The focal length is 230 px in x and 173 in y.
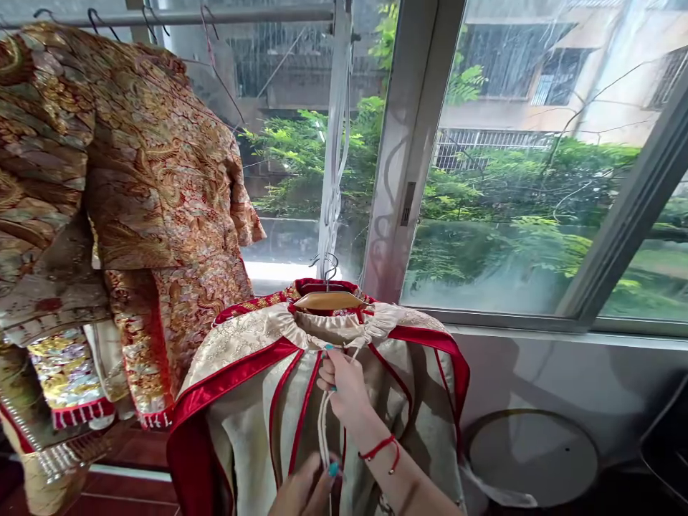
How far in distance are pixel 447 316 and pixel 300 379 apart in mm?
1177

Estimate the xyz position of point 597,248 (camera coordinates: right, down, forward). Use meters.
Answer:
(0.936, -0.048, 0.904)

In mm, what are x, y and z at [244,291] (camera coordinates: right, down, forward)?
(-325, 146, 731)

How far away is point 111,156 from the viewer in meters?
0.304

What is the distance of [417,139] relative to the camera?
68.7 centimetres

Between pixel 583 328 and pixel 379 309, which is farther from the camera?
pixel 583 328

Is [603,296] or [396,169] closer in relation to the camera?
[396,169]

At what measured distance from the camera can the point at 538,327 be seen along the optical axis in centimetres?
112.4

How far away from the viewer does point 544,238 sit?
212.6 cm

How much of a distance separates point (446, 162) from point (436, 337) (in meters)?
7.552

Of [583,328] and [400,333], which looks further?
[583,328]

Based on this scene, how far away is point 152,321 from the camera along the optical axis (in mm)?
436

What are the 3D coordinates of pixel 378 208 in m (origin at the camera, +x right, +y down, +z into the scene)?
(0.113, -0.218, 0.768)

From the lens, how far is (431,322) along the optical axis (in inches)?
17.24

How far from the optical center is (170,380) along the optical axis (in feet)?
1.619

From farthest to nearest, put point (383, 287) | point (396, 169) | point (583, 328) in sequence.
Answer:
1. point (583, 328)
2. point (383, 287)
3. point (396, 169)

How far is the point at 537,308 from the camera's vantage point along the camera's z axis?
106.1cm

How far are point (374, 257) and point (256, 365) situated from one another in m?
0.589

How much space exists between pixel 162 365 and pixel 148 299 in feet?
0.692

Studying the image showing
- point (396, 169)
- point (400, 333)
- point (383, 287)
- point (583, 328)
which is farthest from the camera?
point (583, 328)

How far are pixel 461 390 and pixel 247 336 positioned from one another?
440 mm

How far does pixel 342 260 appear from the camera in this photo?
884mm

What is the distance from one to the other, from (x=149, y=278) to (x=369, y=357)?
0.446 metres
